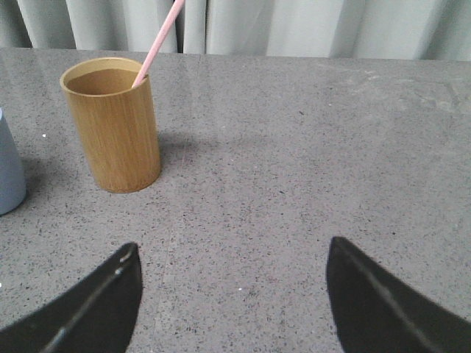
Query: Which direction, right or left, would a robot push the matte pale blue tapered cup to get it to the tall tan bamboo cylinder?
Result: right
Query: For the thin pale pink chopstick at (143, 71) to reach the location of the tall tan bamboo cylinder at (113, 115), what distances along the camera's left/right, up/down and forward/back are needed? Round it.
Result: left: 2 cm, then down: 4 cm, then back: 1 cm
Query: Is the tall tan bamboo cylinder wider than what fits between fingers that open to 4 cm?
Result: yes
Query: On the screen, to get to the tall tan bamboo cylinder, which vertical direction does the matte pale blue tapered cup need to take?
Result: up
